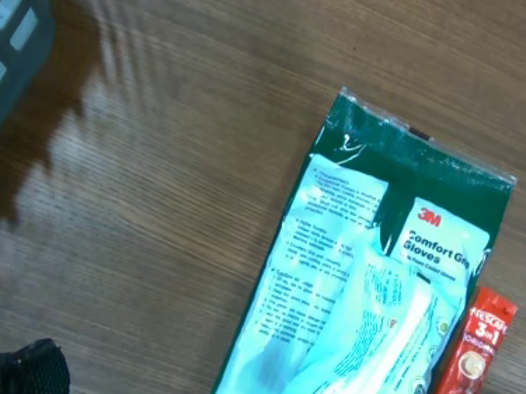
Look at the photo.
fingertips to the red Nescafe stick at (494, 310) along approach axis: 17.2 centimeters
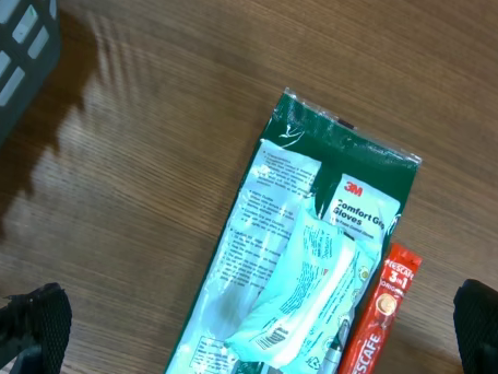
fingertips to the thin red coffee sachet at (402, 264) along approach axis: 17.1 centimeters
